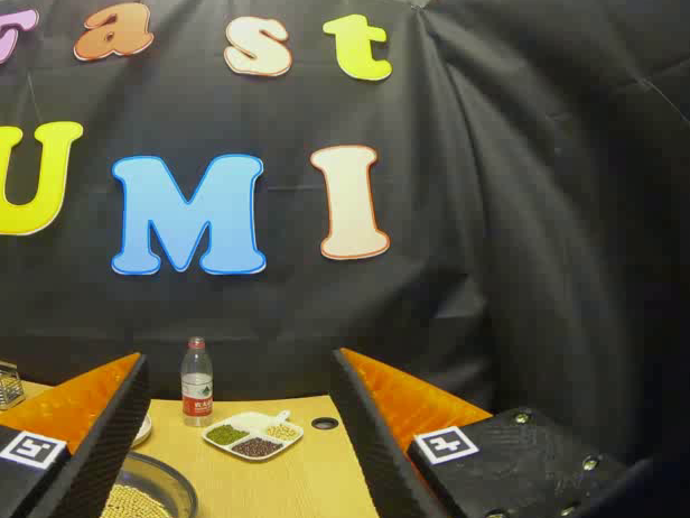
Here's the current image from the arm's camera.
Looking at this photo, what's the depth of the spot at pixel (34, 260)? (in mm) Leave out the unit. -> 602
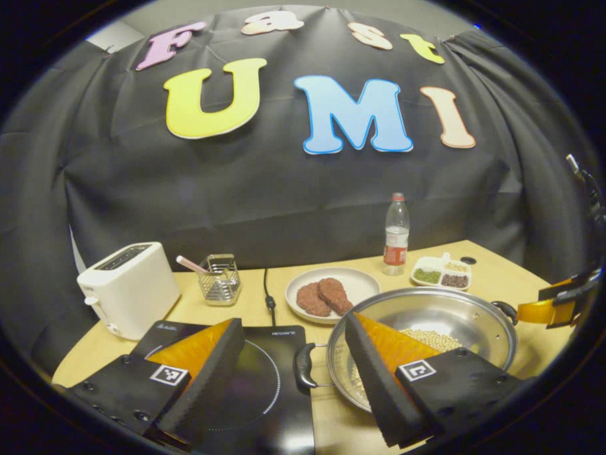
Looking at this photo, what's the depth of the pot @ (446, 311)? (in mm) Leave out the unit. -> 288
